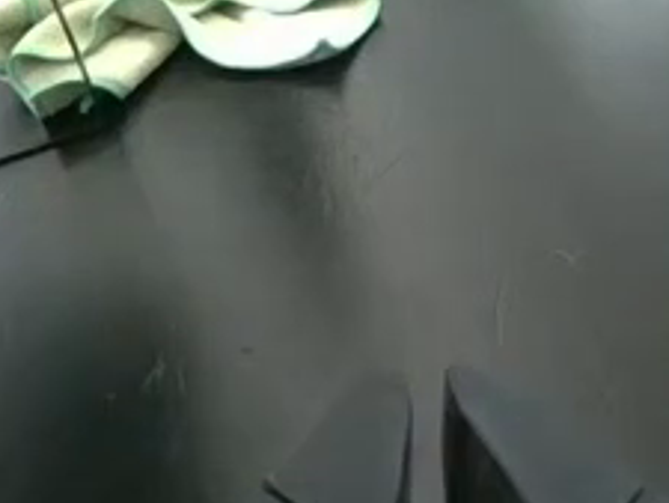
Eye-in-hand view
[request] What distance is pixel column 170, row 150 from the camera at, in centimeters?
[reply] 49.3 cm
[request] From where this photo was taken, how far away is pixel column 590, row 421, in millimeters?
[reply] 285 mm
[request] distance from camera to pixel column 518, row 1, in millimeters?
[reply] 528 mm
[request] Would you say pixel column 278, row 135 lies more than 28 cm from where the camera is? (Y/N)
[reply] Y
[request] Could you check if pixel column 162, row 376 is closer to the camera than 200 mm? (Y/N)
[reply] N
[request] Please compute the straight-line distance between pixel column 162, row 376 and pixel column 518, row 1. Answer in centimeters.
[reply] 30.3 cm
